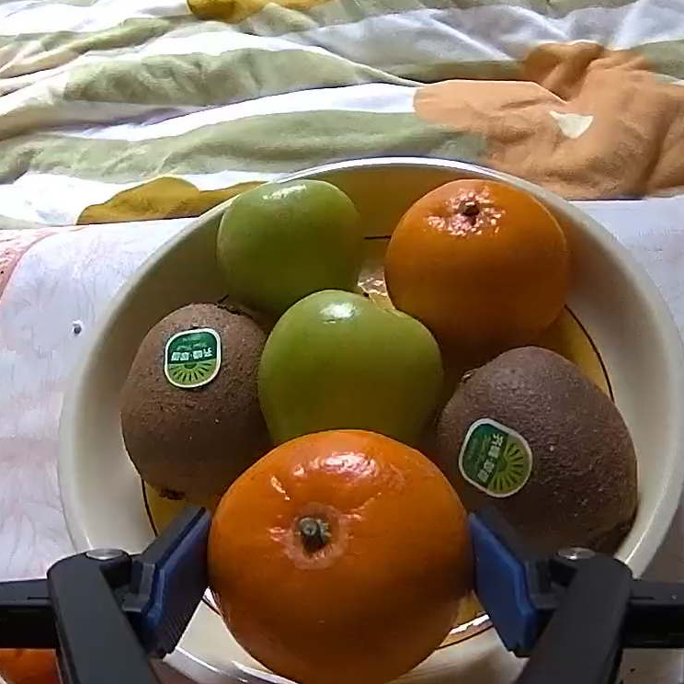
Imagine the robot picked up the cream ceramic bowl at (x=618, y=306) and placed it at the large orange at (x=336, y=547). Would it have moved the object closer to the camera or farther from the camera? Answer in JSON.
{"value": "closer"}
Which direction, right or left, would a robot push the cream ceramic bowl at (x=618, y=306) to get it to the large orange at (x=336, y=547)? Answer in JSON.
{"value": "left"}
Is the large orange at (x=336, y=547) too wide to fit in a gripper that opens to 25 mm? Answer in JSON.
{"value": true}
